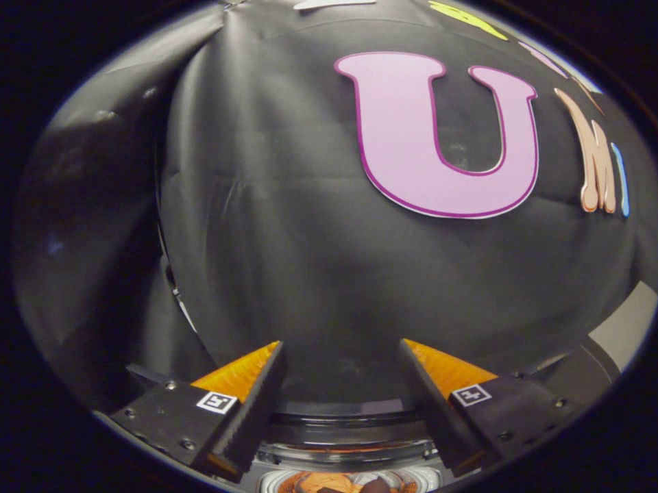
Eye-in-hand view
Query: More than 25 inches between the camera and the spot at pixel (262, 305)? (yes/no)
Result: no
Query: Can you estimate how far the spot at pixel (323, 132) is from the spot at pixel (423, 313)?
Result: About 13.5 inches apart.
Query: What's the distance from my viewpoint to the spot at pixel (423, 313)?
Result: Estimated at 12.1 inches.
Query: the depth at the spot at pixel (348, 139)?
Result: I'd say 11.2 inches.
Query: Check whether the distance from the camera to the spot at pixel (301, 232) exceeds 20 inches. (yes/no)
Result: no
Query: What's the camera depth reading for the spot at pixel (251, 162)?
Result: The spot at pixel (251, 162) sits about 11.7 inches away.
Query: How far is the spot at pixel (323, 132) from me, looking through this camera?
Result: It's roughly 11.2 inches from the lens.
